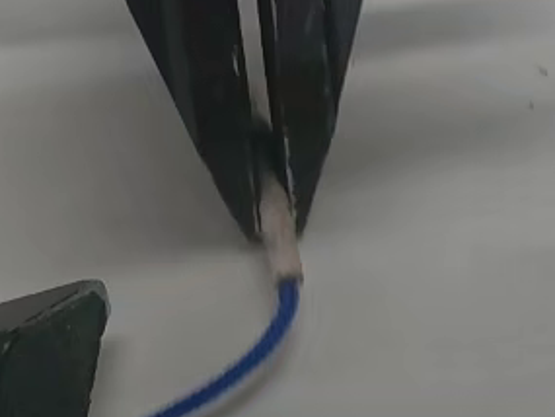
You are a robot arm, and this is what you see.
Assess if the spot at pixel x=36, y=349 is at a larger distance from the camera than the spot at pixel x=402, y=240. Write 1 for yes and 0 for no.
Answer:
0
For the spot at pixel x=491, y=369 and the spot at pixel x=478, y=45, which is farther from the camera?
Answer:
spot at pixel x=478, y=45
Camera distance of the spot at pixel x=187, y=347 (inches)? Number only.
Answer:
4.4
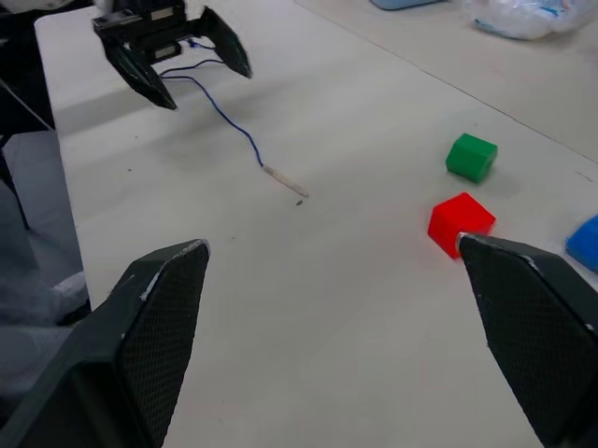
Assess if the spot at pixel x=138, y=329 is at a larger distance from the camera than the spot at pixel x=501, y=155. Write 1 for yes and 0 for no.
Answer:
0
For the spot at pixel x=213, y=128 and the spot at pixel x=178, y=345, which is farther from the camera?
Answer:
spot at pixel x=213, y=128
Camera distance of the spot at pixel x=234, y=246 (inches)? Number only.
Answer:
10.4
